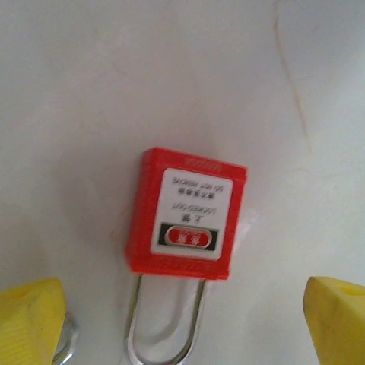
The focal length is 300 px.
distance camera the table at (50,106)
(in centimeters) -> 11.1 cm
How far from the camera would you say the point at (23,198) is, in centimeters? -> 11.0 cm
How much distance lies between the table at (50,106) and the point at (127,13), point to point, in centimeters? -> 4.9 cm
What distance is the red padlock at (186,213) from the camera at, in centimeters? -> 11.4 cm
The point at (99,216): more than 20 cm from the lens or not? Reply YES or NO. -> NO
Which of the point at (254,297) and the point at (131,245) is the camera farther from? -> The point at (254,297)
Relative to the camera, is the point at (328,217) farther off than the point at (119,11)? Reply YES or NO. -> YES
